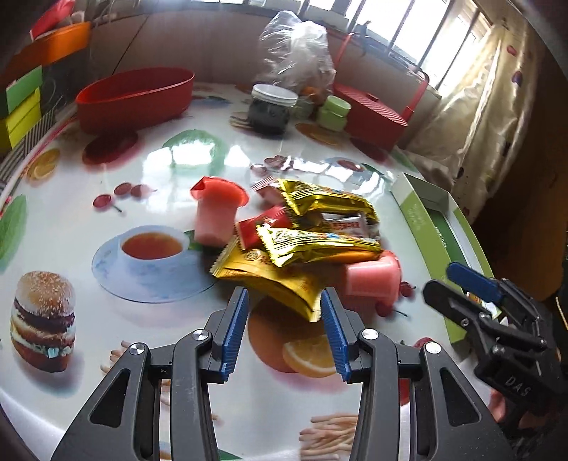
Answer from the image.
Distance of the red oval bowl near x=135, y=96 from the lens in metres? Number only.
0.185
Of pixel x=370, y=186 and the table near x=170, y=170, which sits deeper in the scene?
pixel x=370, y=186
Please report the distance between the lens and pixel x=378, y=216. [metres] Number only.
0.256
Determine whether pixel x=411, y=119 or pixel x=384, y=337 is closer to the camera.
pixel x=384, y=337
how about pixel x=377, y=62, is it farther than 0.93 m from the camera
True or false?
false
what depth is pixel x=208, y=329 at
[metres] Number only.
0.082
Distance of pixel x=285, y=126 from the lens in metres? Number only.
0.314
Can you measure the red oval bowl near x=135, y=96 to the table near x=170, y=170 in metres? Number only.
0.131
